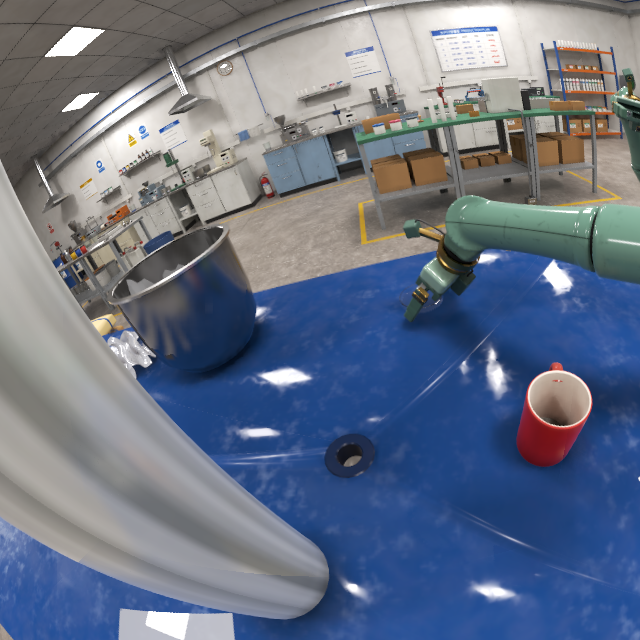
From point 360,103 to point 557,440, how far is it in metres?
5.895

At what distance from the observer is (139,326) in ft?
1.790

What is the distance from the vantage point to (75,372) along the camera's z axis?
10.3 centimetres

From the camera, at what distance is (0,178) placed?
0.079 metres

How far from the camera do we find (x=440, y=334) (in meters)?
0.548

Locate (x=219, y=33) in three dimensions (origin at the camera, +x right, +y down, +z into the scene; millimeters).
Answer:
(-1773, -5056, 4001)

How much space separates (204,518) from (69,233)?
951.9cm

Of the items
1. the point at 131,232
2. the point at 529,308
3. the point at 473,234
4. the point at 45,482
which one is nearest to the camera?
the point at 45,482

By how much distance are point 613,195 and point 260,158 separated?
5.547m

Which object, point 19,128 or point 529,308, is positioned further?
point 19,128

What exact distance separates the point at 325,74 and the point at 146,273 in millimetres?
5580

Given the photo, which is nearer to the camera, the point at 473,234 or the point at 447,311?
the point at 473,234

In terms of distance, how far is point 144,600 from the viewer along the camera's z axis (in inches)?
11.48

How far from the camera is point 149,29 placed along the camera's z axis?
9.383 ft

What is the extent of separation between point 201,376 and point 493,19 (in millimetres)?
6832

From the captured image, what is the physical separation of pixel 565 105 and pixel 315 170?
3842 mm

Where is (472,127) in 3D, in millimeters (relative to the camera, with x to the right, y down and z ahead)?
(2439, -3079, 4202)

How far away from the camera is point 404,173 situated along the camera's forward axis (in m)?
2.693

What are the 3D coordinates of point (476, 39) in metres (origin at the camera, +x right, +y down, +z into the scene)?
(2.699, -4.837, 3.689)

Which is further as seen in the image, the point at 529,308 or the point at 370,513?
the point at 529,308

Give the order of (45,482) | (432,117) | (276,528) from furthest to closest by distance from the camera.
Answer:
(432,117) > (276,528) > (45,482)

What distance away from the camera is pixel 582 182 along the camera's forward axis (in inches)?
102.14

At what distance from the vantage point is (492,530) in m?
0.274
